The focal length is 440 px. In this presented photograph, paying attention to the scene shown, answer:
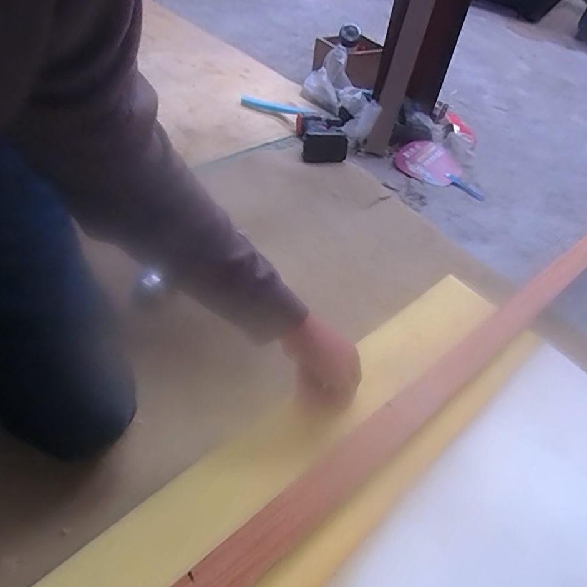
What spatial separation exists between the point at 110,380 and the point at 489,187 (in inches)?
42.40

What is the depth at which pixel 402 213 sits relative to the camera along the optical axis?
104.6cm

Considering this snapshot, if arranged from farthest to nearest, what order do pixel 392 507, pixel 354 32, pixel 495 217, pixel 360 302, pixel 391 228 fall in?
pixel 354 32
pixel 495 217
pixel 391 228
pixel 360 302
pixel 392 507

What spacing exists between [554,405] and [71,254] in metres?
0.707

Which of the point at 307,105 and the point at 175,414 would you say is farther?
the point at 307,105

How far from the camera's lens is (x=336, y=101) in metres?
1.331

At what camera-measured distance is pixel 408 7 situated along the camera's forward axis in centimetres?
116.7

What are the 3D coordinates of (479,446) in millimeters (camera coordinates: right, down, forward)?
(271, 222, 620)

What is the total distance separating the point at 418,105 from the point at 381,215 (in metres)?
0.520

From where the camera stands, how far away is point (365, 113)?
121.5cm

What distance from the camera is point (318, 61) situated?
1.442 meters

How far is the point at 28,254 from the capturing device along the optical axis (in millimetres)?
556

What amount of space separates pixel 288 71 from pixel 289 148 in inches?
21.99

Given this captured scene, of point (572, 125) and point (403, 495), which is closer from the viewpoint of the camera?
point (403, 495)

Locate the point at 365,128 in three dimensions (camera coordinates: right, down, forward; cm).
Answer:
(20.4, -46.2, 121.1)

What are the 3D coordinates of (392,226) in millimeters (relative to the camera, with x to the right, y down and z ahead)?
(230, -155, 1001)

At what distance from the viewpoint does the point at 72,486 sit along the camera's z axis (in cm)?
56.8

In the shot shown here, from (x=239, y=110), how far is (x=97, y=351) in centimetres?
95.6

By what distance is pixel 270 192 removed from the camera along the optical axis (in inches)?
40.65

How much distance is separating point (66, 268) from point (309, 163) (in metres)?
0.710

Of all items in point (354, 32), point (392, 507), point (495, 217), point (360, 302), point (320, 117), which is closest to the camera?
point (392, 507)

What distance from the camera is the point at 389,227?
99.7 centimetres

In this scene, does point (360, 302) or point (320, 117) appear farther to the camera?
point (320, 117)
